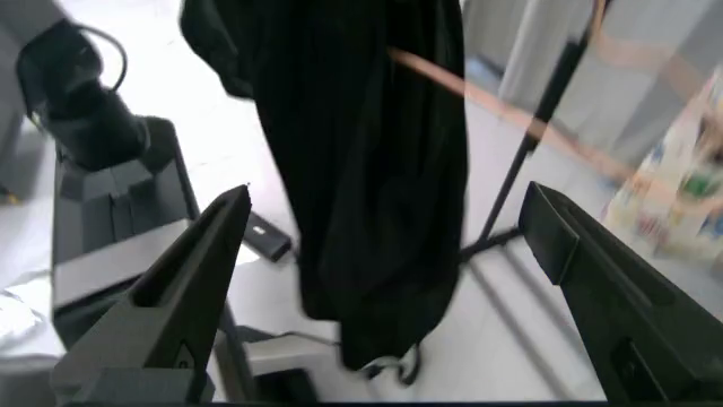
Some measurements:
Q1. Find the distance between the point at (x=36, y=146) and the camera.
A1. About 1.51 metres

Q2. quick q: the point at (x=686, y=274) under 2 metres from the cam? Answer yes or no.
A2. Yes

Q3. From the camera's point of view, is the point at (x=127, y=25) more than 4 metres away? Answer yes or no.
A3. No

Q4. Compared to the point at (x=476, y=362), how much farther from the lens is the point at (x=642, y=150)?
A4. About 0.20 metres

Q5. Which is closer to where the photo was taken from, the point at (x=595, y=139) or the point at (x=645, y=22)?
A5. The point at (x=645, y=22)

